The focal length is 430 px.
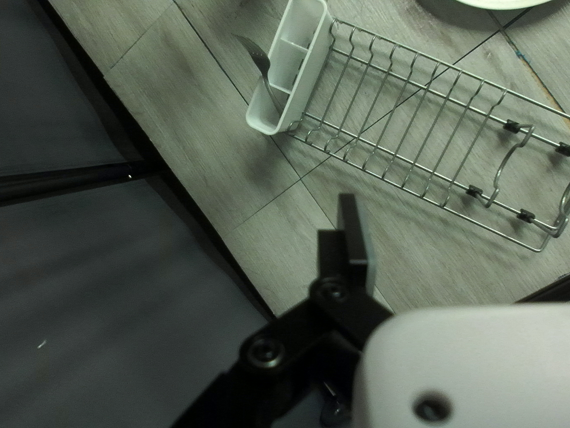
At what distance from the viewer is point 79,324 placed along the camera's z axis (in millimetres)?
461

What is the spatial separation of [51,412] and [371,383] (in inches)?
15.82

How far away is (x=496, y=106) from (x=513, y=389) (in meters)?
0.521

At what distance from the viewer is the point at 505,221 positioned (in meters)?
0.528

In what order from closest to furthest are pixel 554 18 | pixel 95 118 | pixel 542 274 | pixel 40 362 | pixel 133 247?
pixel 40 362 → pixel 554 18 → pixel 542 274 → pixel 133 247 → pixel 95 118

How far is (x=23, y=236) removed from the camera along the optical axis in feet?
1.606

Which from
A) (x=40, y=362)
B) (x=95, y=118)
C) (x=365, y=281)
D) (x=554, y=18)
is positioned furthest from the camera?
(x=95, y=118)

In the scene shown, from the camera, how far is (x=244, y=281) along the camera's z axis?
0.679m

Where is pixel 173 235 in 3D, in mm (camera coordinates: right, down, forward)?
(-173, 34, 678)

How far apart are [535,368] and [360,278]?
1.91 inches

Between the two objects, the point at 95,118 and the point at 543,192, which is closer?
the point at 543,192

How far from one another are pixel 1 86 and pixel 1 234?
0.831 feet

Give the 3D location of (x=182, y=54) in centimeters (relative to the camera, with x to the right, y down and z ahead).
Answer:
(-14.7, -23.1, 62.9)

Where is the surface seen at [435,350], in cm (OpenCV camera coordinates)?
(2.6, 2.3, 7.2)

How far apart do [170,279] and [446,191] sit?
0.394m

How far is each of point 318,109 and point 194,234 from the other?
0.285 metres

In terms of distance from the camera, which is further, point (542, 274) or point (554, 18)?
point (542, 274)

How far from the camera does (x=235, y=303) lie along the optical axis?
2.165ft

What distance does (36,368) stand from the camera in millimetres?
397

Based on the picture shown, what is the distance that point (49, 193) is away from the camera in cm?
56.4

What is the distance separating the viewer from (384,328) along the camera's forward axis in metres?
0.078

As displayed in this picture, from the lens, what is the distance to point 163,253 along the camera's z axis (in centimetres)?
63.4

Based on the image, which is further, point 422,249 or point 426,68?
point 422,249
